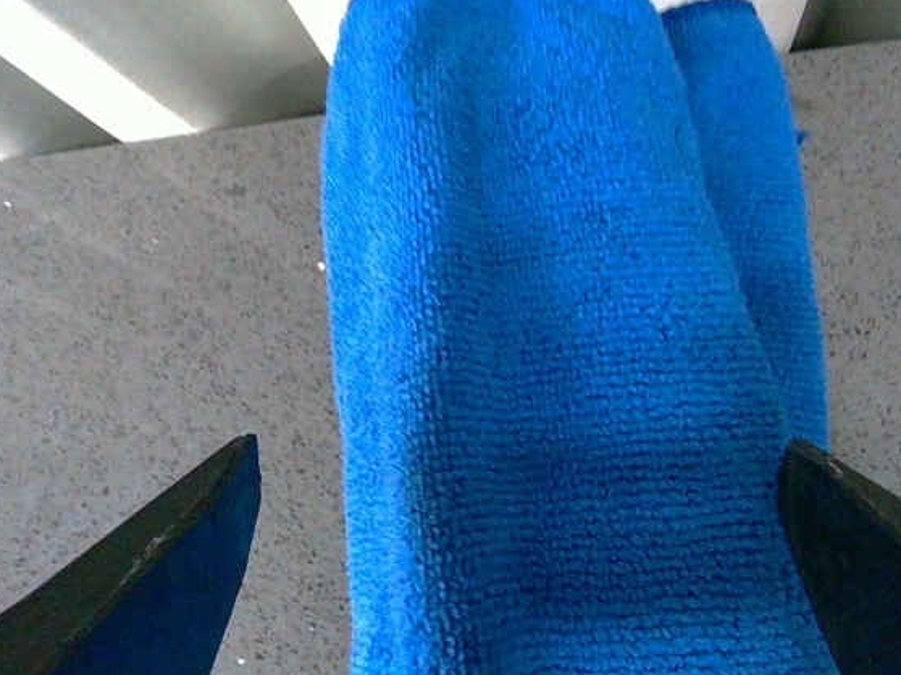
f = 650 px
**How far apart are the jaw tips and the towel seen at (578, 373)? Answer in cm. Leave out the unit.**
2.1

